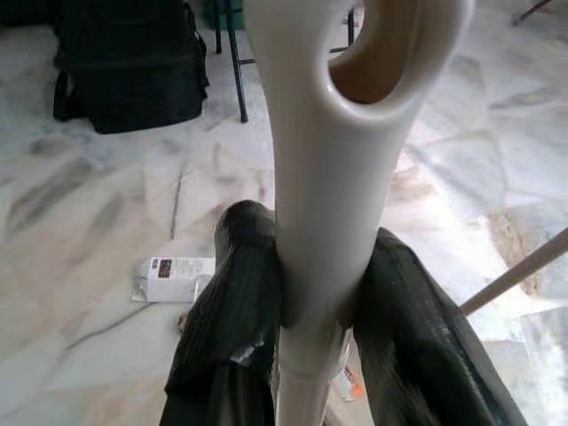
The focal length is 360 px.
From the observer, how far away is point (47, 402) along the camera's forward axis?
0.743 metres

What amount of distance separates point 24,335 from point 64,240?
224 millimetres

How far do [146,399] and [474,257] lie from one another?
2.833 ft

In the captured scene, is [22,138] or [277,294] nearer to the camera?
[277,294]

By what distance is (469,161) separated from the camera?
1171mm

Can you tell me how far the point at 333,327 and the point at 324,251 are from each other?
0.026 m

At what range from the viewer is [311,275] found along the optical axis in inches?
2.82

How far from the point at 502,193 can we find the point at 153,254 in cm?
103.3

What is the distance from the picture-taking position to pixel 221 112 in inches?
47.18

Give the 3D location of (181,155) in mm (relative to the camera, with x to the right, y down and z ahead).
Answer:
(-311, -161, 1075)

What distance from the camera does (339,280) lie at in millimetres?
73

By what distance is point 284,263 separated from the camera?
74 mm

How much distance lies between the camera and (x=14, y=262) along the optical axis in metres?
0.857

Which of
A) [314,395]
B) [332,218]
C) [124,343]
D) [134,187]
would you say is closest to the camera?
[332,218]

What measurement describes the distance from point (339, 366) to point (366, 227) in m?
0.058

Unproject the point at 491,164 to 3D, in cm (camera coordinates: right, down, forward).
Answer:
(67.1, -14.7, 117.4)

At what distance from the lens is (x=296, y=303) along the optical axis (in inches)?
3.09

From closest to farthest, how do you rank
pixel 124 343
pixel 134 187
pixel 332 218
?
pixel 332 218 → pixel 124 343 → pixel 134 187

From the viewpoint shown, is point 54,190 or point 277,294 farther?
point 54,190

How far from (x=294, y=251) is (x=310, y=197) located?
0.014 m

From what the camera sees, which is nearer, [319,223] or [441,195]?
[319,223]

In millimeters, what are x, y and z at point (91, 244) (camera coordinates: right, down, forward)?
(-480, 86, 890)

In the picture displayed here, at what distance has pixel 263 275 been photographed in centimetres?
6.7
